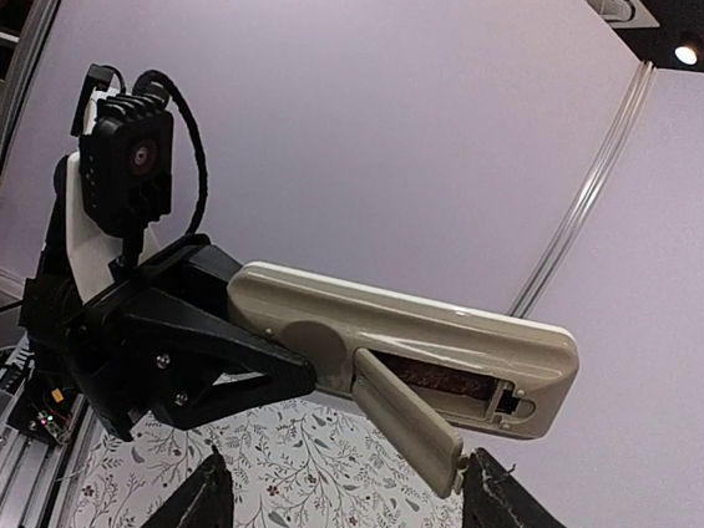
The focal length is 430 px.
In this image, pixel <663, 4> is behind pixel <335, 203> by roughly 118.7 cm.
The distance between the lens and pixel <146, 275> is 17.2 cm.
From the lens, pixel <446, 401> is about 14.4 cm away.
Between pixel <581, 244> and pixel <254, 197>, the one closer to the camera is pixel <254, 197>.
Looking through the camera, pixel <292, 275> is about 15.0 cm away.
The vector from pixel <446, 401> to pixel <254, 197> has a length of 56.7 cm.
